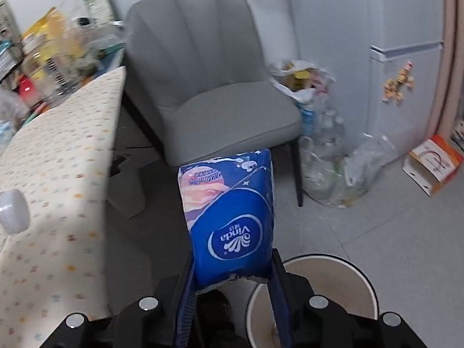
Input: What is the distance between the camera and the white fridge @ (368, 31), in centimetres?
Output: 58.7 centimetres
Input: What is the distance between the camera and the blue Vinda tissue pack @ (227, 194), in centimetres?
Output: 12.0 centimetres
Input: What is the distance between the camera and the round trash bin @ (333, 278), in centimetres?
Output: 47.1 centimetres
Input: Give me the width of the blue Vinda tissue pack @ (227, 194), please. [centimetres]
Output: 4.0 centimetres
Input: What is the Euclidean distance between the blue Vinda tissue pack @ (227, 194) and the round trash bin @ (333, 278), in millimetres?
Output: 449 millimetres
